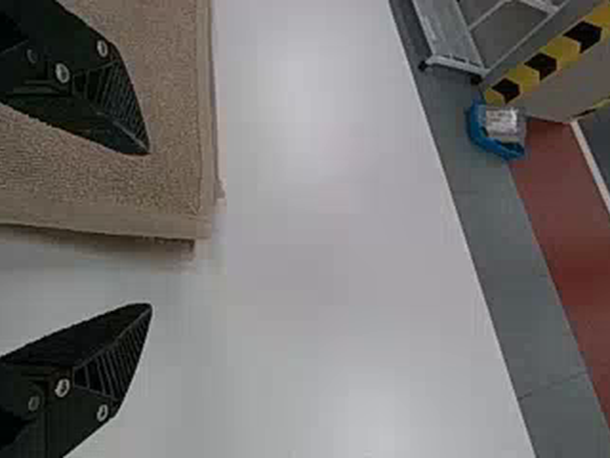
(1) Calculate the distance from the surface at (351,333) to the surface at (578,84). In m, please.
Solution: 2.412 meters.
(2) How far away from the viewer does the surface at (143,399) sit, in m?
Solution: 0.226 meters.
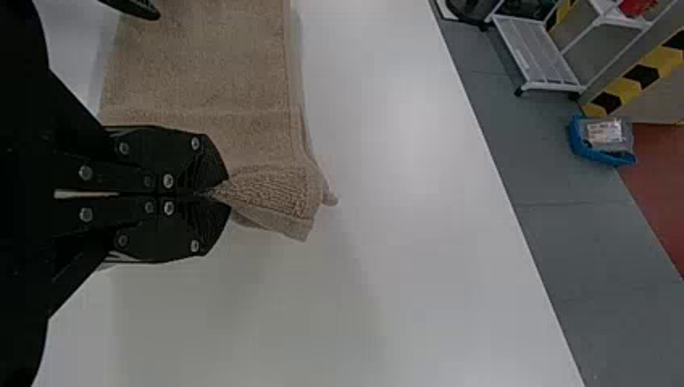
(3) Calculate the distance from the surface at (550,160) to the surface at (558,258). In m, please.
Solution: 0.528 meters.
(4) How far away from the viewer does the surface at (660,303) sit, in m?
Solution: 1.458 meters.
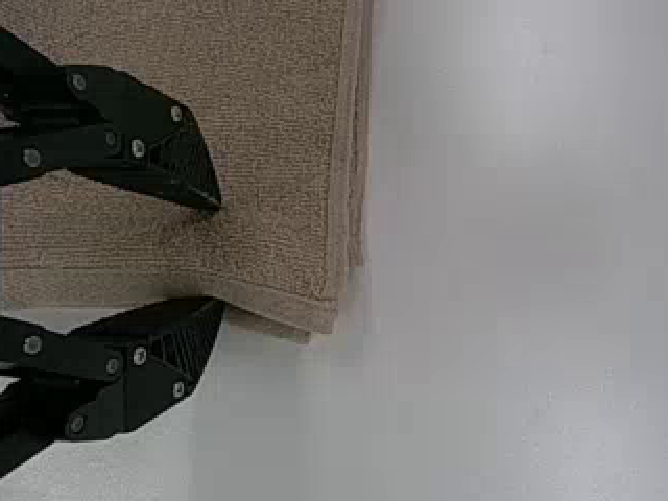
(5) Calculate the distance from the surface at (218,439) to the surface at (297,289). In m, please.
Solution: 0.071 meters.
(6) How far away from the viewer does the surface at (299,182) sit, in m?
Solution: 0.219 meters.
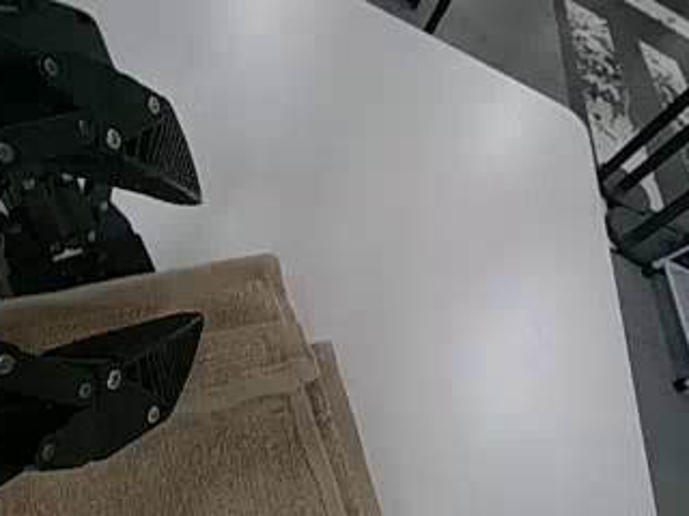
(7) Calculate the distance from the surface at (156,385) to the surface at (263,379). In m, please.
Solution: 0.100 meters.
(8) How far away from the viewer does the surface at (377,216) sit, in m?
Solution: 0.383 meters.
